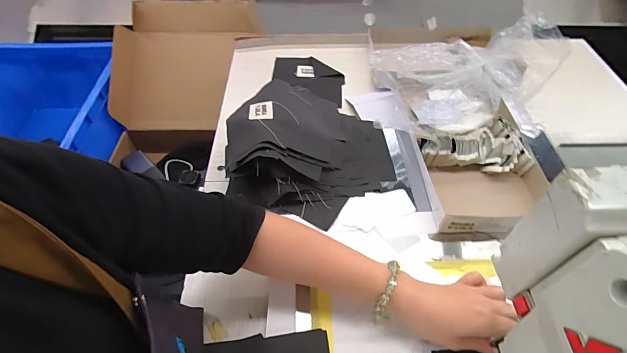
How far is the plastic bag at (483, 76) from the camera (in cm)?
59.6
